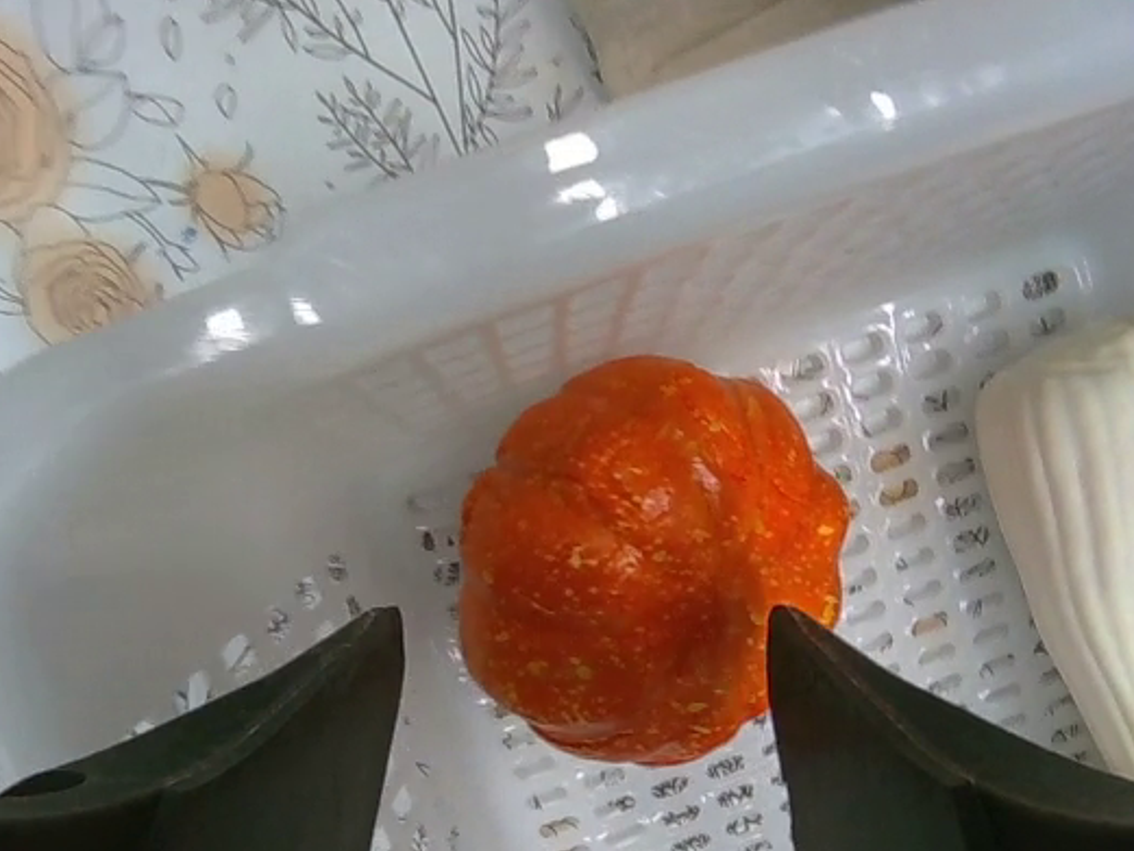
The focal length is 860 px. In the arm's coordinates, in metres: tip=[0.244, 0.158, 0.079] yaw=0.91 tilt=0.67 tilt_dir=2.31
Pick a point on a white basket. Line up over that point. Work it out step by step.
White basket: at (223, 421)
Spot straight below the gripper: (580, 620)
Offset right in the picture ~ -0.049 m
Offset up in the picture ~ 0.039 m
Picture right, in the arm's axes = (cos(yaw), sin(yaw)) = (cos(0.91), sin(0.91)) = (0.614, 0.790)
Picture up, in the arm's axes = (-sin(yaw), cos(yaw)) = (-0.790, 0.614)
Move = offset right * picture right + offset up * picture up = -0.049 * (0.614, 0.790) + 0.039 * (-0.790, 0.614) = (-0.061, -0.015) m
New position = tip + move = (0.244, 0.158) + (-0.061, -0.015) = (0.183, 0.143) m
Length of the move = sqrt((-0.061)**2 + (-0.015)**2) = 0.063 m
Lined up before moving (within 0.02 m)? 0.063 >= 0.02, so no
